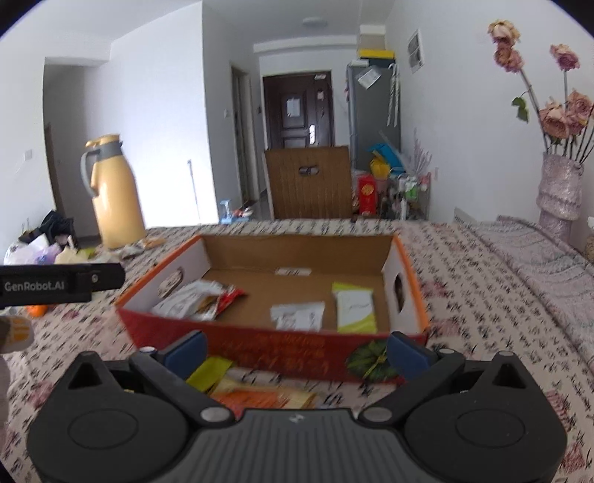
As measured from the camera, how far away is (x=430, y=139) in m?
1.69

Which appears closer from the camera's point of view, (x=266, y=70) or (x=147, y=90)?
(x=147, y=90)

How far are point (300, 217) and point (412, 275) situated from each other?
3.180 feet

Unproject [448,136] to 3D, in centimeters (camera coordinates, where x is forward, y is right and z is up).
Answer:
(136.9, 91.6, 80.5)

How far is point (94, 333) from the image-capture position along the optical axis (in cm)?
32.4

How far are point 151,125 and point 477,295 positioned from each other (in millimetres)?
3209

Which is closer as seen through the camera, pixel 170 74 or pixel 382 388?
pixel 382 388

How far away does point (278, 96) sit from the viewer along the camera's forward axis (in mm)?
4064

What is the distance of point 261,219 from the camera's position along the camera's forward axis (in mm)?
3258

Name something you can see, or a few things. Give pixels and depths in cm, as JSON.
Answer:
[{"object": "open cardboard box", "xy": [403, 260], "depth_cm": 32.8}, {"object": "small white packet", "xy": [299, 316], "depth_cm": 31.6}, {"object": "white-and-red snack pack", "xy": [193, 303], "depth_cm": 30.7}, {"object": "green-white packet", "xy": [355, 307], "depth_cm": 32.4}]

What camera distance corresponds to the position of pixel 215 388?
22.7 cm

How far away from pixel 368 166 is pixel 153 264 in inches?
109.26

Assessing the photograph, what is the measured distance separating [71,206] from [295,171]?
383.1 centimetres

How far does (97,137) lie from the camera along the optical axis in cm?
249.9

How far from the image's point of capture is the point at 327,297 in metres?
0.39

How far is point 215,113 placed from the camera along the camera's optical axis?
8.463 feet

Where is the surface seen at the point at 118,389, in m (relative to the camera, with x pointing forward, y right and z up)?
(0.056, -0.047, -0.032)

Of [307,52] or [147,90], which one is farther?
[307,52]
